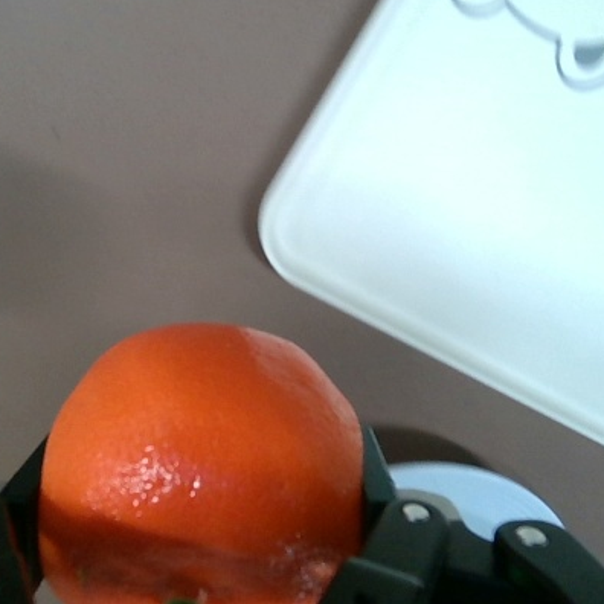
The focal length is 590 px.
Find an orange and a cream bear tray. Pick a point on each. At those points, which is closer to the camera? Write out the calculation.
Orange: pixel (203, 461), depth ≈ 11.2 cm
Cream bear tray: pixel (505, 185), depth ≈ 30.5 cm
Comparison: 11.2 < 30.5
Closer: orange
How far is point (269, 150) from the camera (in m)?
0.29
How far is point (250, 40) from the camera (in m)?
0.28
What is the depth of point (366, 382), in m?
0.33
